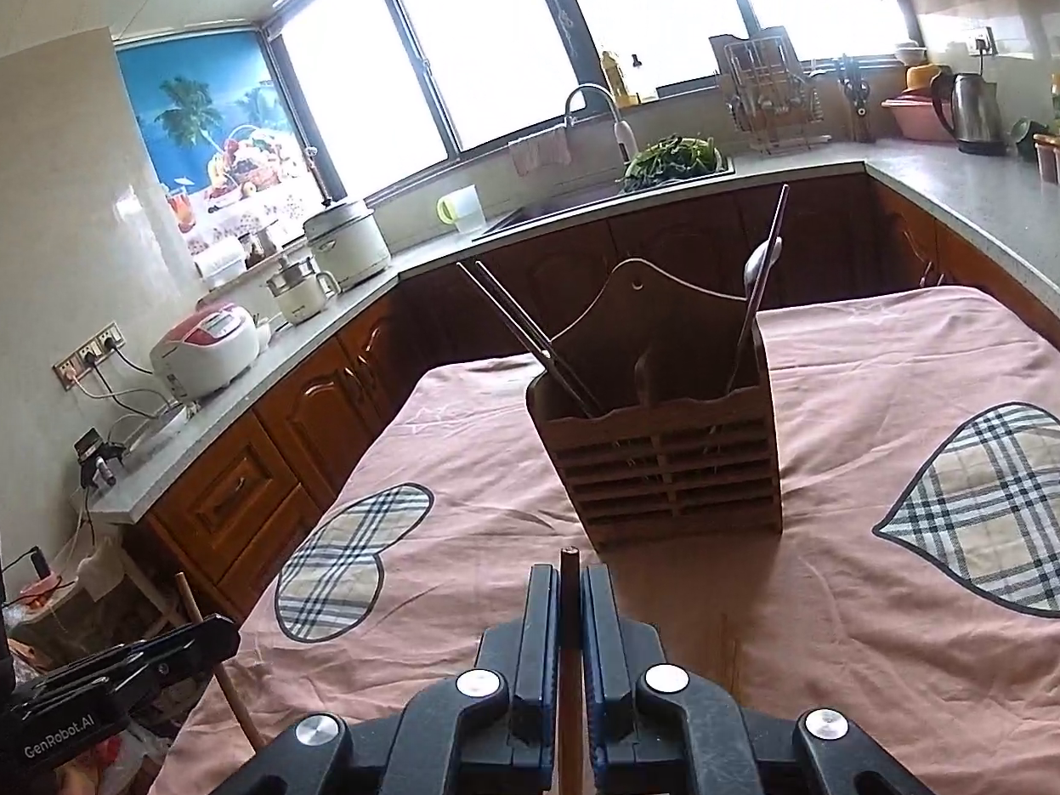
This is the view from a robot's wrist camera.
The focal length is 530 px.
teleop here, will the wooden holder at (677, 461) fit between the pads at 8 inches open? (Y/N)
Y
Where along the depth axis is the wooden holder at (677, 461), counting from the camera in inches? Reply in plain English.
The image puts the wooden holder at (677, 461) at a depth of 12.8 inches.
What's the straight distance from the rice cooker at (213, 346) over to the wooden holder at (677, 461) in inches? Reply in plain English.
Measured in 3D, the distance from the rice cooker at (213, 346) to the wooden holder at (677, 461) is 50.3 inches.
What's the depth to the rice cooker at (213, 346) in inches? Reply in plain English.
The rice cooker at (213, 346) has a depth from the camera of 43.8 inches.
